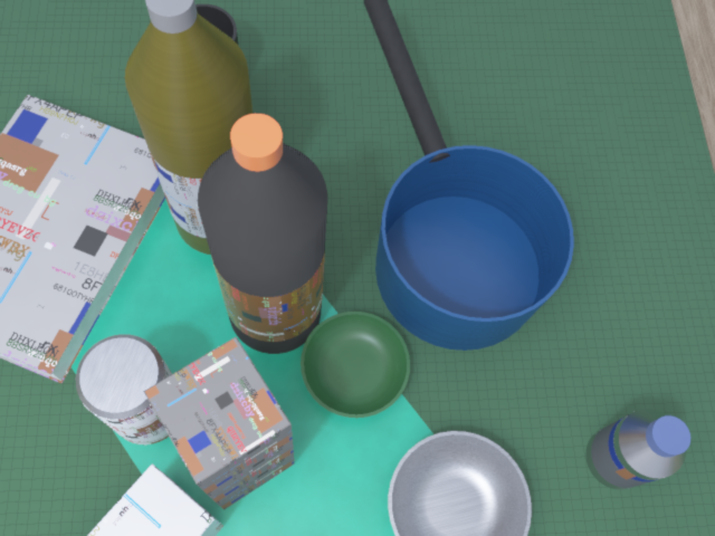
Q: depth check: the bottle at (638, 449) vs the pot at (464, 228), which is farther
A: The pot
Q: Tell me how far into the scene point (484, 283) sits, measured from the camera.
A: 30.1 inches
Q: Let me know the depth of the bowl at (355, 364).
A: 28.5 inches
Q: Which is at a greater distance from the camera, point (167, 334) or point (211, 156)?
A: Point (167, 334)
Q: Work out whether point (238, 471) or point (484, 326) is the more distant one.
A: Point (484, 326)
